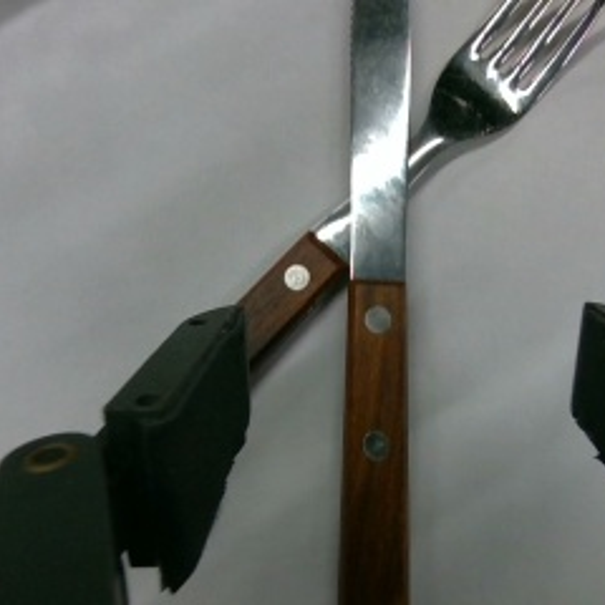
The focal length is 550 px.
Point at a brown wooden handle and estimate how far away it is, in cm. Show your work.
Location: (306, 276)
Opposite edges: (262, 277), (304, 320)
Size in pixels = √((304 - 262)² + (320 - 277)²) = 60 px
Physical size ≈ 1.4 cm
Distance from the camera = focal length · physical size / size in pixels = 550 · 1.4 / 60 = 12.8 cm
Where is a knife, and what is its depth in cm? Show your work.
Location: (371, 578)
Opposite edges: (347, 302), (403, 302)
Size in pixels = 403 - 347 = 56 px
Physical size ≈ 1.3 cm
Distance from the camera = focal length · physical size / size in pixels = 550 · 1.3 / 56 = 12.8 cm
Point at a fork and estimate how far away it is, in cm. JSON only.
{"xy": [502, 71], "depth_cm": 14.3}
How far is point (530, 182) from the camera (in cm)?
14.0
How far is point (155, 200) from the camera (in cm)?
13.8
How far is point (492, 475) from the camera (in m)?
0.130
